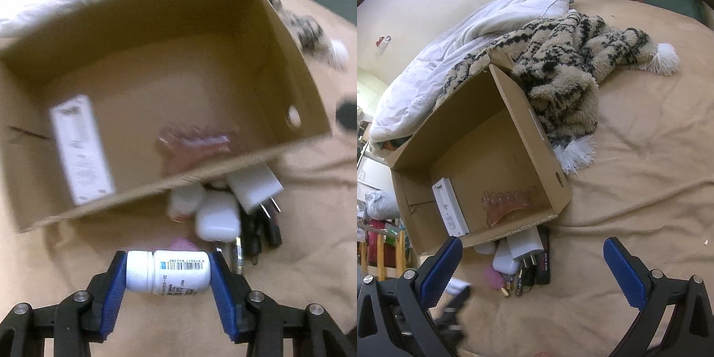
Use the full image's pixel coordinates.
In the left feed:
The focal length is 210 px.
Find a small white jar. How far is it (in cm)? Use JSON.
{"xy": [184, 201], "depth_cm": 19.8}
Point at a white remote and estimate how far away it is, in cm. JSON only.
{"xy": [81, 152], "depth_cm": 22.7}
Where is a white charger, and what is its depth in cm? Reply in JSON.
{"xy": [253, 183], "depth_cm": 20.0}
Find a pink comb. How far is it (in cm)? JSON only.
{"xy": [194, 142], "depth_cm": 23.4}
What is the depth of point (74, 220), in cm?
23.0
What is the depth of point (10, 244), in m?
0.216
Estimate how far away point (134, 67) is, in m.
0.229
